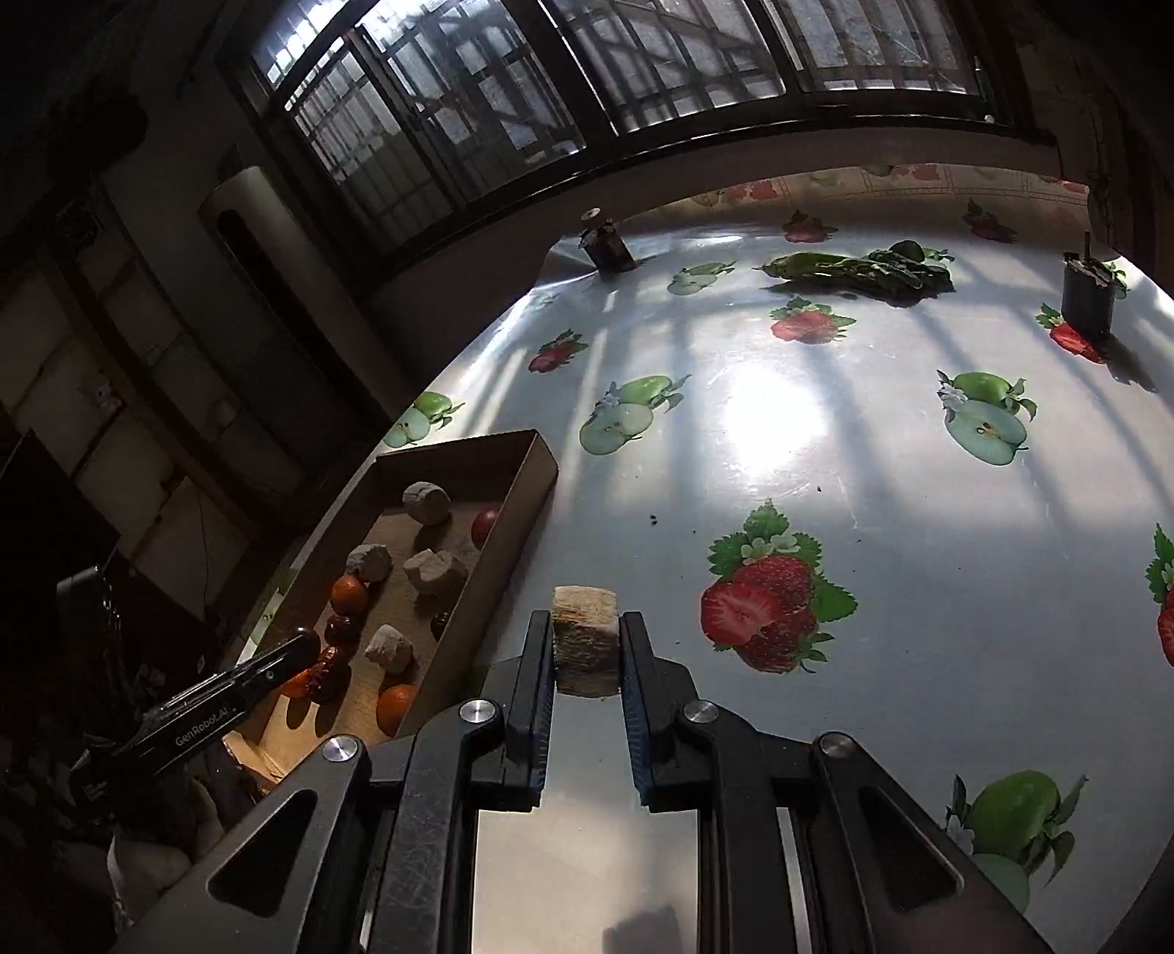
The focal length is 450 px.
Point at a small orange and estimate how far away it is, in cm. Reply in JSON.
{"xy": [393, 704], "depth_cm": 20.8}
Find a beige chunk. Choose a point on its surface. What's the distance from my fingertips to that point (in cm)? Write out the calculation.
Where the fingertips would meet: pixel (584, 630), depth ~ 12.9 cm
Beige chunk: pixel (585, 614), depth ~ 10.8 cm
Ahead = object depth - fingertip depth = 10.8 - 12.9 = -2.1 cm
Right of the fingertips ~ 0.0 cm
Down from the fingertips ~ -1.0 cm
Straight-line distance = sqrt(ahead**2 + right**2 + down**2) = sqrt((-2.1)**2 + 0.0**2 + (-1.0)**2) = 2.3 cm
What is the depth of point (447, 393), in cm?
50.1
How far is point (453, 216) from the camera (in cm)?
144.3
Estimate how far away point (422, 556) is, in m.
0.288
